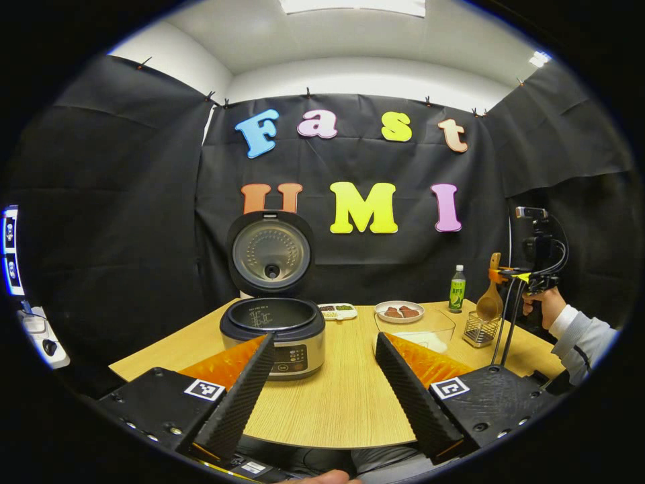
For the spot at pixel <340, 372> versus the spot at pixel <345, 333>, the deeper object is the spot at pixel <345, 333>.
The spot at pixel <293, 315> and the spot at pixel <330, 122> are 109 centimeters apart.
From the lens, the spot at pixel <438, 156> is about 95 centimeters away.
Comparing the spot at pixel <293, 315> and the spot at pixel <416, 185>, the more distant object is the spot at pixel <416, 185>.
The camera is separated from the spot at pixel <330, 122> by 101 centimeters.
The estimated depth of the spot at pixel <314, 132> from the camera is 101 centimeters.
